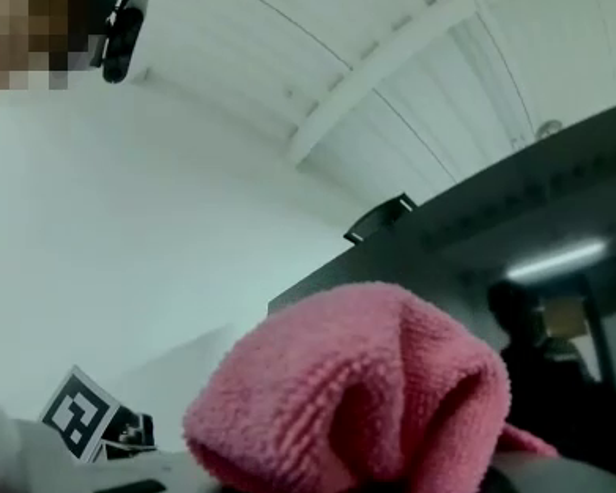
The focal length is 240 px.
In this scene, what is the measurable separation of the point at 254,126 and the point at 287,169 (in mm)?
393

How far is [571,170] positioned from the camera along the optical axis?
23.2cm

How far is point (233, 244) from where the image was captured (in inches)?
48.65

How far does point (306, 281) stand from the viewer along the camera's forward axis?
783mm

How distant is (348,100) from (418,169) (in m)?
0.818

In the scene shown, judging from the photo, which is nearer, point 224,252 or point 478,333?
point 478,333

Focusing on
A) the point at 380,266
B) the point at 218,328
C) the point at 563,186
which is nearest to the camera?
the point at 563,186

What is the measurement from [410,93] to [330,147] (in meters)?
0.675

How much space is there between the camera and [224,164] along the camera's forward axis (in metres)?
1.425

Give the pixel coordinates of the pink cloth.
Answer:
(341,383)

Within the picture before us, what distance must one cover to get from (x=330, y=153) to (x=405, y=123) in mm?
592

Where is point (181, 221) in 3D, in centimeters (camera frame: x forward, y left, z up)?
(114.0, 59.6, 13.1)

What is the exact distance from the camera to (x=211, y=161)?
54.55 inches

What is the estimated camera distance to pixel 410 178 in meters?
1.866

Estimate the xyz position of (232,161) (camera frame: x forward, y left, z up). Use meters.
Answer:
(1.471, 0.461, 0.512)

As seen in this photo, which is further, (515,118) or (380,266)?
(515,118)

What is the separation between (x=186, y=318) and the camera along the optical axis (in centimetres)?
95.3

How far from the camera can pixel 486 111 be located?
4.047ft
